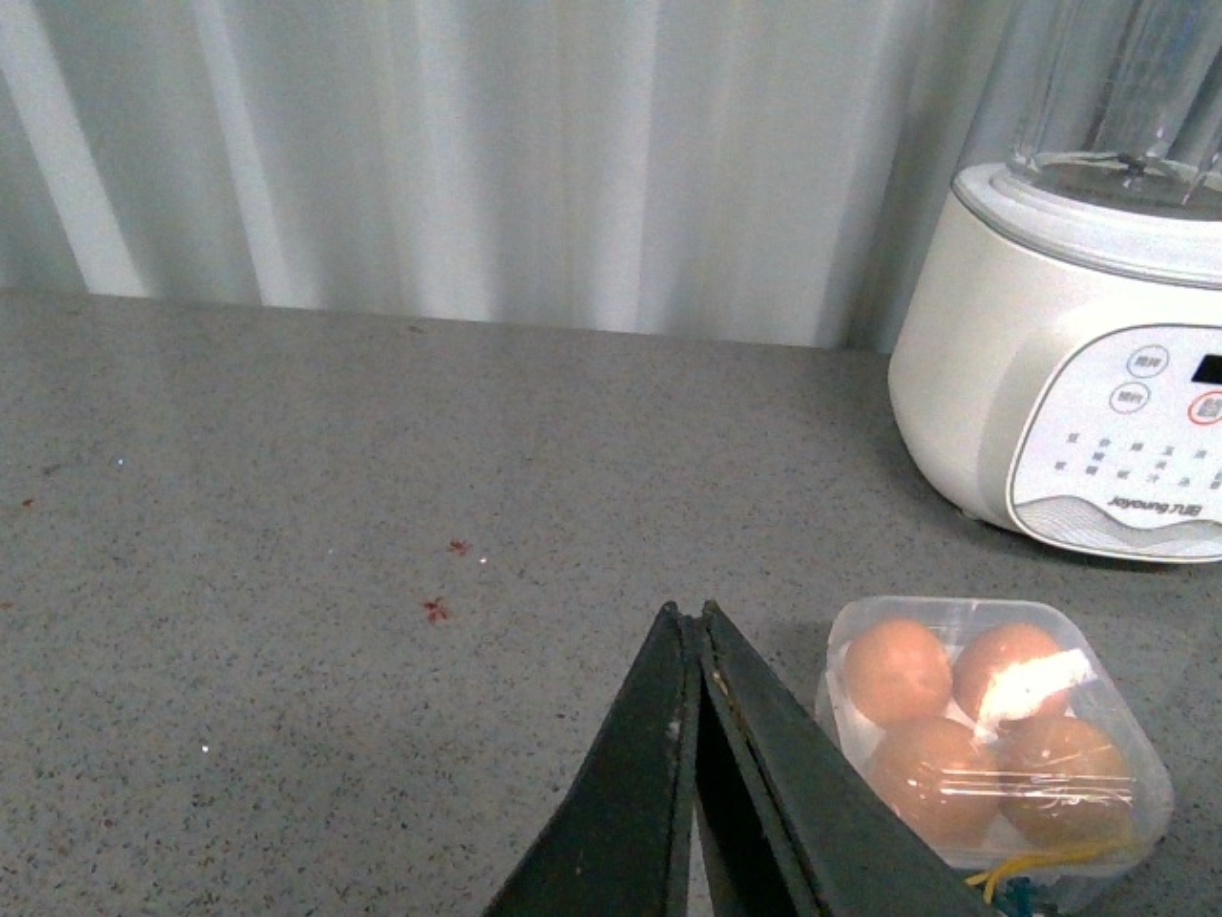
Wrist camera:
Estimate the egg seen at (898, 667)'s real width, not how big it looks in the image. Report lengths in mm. Roughly 41 mm
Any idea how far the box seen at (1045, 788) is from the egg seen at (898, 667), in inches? Roughly 2.4 in
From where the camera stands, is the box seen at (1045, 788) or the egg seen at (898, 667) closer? The box
